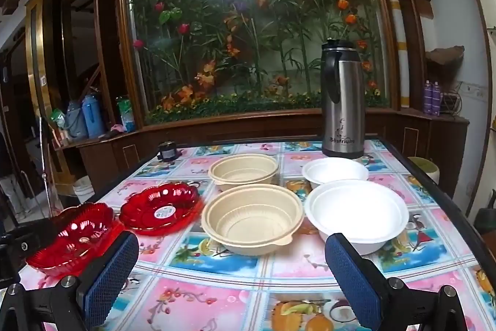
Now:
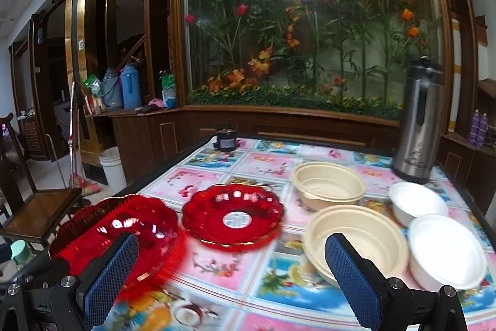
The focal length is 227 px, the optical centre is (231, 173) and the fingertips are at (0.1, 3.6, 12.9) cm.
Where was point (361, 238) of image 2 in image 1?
[268, 212]
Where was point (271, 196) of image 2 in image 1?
[190, 189]
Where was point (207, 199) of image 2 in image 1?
[143, 199]
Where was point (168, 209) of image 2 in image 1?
[109, 210]
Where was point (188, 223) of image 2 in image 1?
[125, 219]
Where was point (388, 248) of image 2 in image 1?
[291, 215]
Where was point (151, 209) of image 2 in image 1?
[98, 211]
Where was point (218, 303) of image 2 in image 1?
[141, 272]
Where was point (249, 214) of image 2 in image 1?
[174, 206]
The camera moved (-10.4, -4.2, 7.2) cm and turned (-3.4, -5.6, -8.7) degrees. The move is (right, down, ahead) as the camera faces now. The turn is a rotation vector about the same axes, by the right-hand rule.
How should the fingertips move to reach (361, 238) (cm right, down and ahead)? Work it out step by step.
Same point in image 1: (268, 212)
Lens distortion: too large to triangulate
Depth ≈ 28.5 cm
Right of the camera ≈ 19.3 cm
Down from the camera ≈ 9.7 cm
From the fingertips = (right, down, depth) - fingertips = (19.3, 9.7, 28.5) - (0.1, 3.6, 12.9) = (19.2, 6.1, 15.6) cm
Between the fingers? no
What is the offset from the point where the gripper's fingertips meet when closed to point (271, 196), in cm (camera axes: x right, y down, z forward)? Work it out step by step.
Same point in image 1: (190, 189)
Lens distortion: small
Without the rotation = (190, 189) rotated by (3.4, 5.6, 8.7) degrees = (212, 171)
Disparity in x = 212 - 271 = -59 px
Pixels from centre = 212 - 231 = -19 px
Depth = (focal length * move right - pixels from centre * move ahead) / disparity = (227 * (-10.4) - (-19) * 7.2) / (-59) = (-2360.8 - (-136.8)) / (-59) = -2224 / (-59) = 37.7 cm
Right of the camera = (x - centre x) * depth / focal length = (271 - 231) * 37.7 / 227 = 6.6 cm
Down from the camera = (y - centre y) * depth / focal length = (196 - 173) * 37.7 / 227 = 3.8 cm
From the fingertips = (right, down, depth) - fingertips = (6.6, 3.8, 37.7) - (0.1, 3.6, 12.9) = (6.5, 0.2, 24.8) cm
Between the fingers? no
